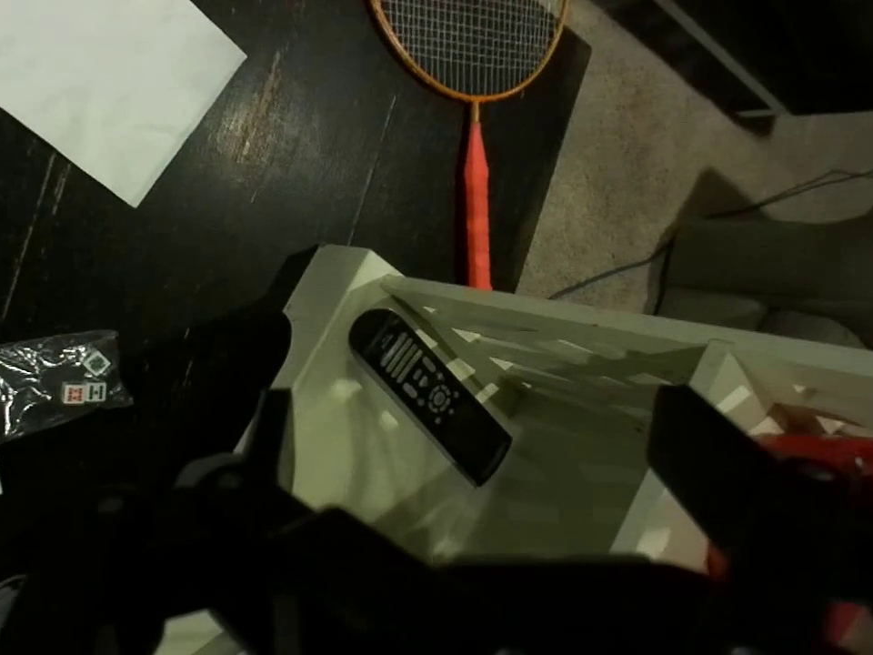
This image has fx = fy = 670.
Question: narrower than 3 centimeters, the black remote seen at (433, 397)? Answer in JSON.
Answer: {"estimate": false}

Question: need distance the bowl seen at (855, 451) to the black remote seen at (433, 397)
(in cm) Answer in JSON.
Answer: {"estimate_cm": 32.8}

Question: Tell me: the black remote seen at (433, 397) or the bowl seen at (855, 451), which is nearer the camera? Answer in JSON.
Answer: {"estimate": "bowl"}

